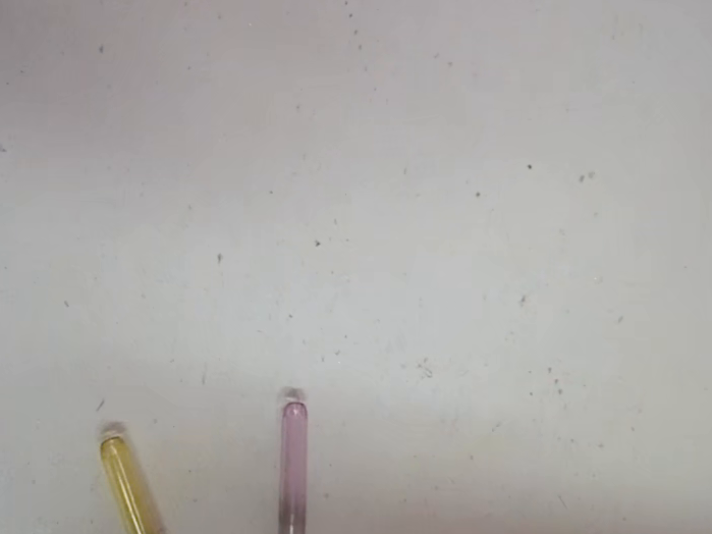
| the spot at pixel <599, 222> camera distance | 30 cm |
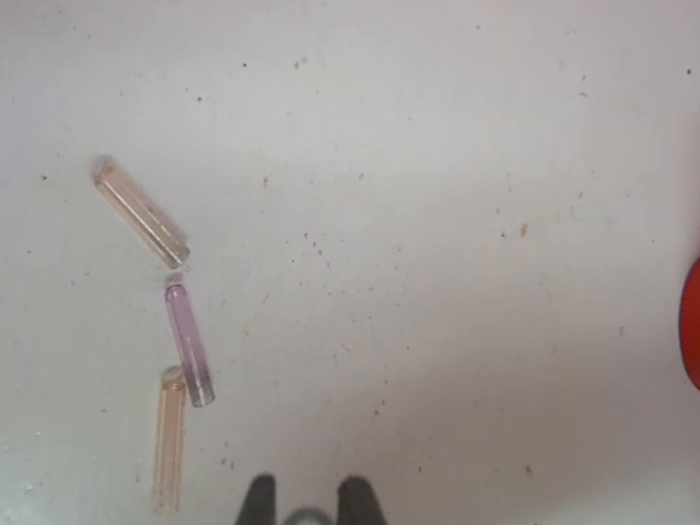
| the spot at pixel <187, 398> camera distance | 27 cm |
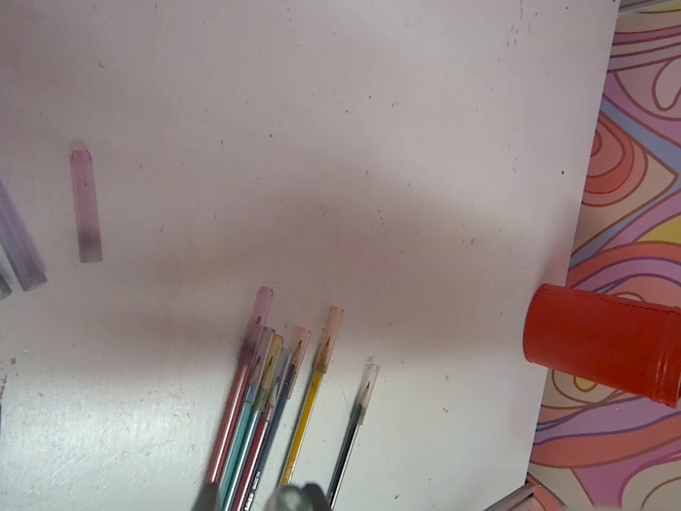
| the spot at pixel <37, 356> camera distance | 17 cm |
